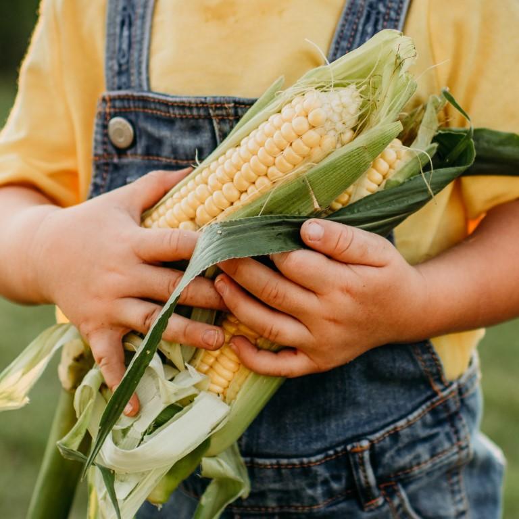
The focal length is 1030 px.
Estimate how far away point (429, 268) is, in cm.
58.2
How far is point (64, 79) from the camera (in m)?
0.660
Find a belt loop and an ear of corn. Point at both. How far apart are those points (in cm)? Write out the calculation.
Belt loop: pixel (364, 475), depth ≈ 60.8 cm
Ear of corn: pixel (232, 327), depth ≈ 56.9 cm
Gap in the image plane ≈ 11.9 cm
Depth gap = 60.8 - 56.9 = 3.9 cm
Distance = √(gap in the image plane² + depth gap²) = √(11.9² + 3.9²) = 12.5 cm
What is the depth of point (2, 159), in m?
0.673
